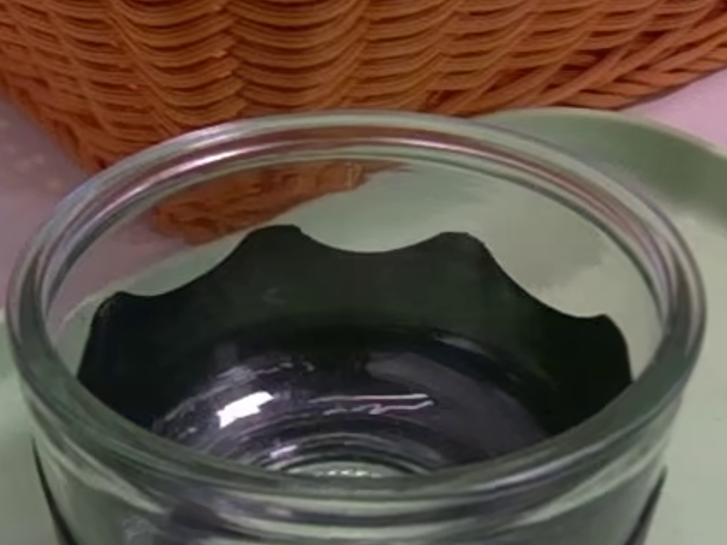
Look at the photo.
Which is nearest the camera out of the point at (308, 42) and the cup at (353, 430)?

The cup at (353, 430), I think.

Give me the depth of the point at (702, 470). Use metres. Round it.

0.17 m from the camera.

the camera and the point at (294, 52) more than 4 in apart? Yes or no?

yes

